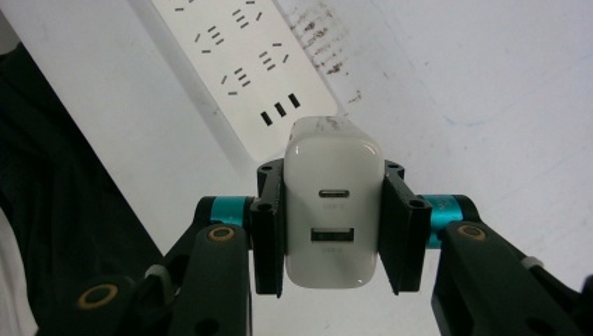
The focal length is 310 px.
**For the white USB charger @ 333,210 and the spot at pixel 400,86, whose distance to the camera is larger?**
the spot at pixel 400,86

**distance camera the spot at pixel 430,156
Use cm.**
28.7 centimetres

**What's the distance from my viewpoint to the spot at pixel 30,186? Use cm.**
33.5 centimetres

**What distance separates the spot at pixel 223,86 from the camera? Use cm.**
26.0 centimetres

